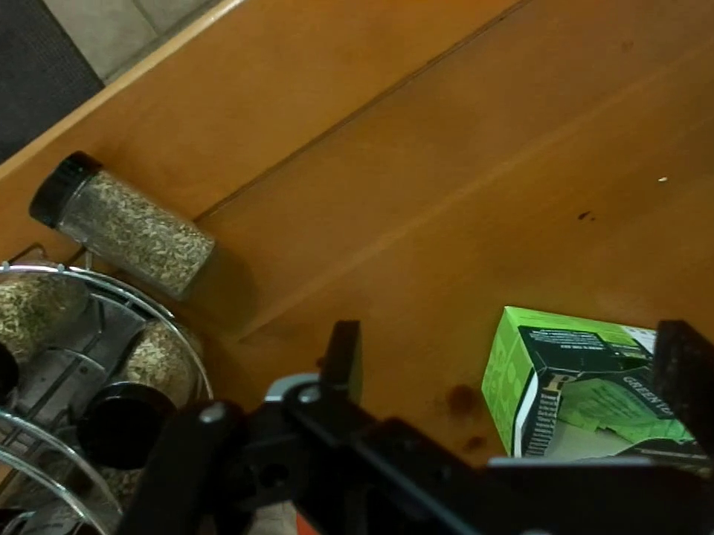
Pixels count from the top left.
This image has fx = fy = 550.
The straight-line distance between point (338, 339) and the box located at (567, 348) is 22 cm.
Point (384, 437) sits 9 cm from the camera.
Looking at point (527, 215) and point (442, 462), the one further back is point (527, 215).
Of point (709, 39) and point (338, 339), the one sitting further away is point (709, 39).
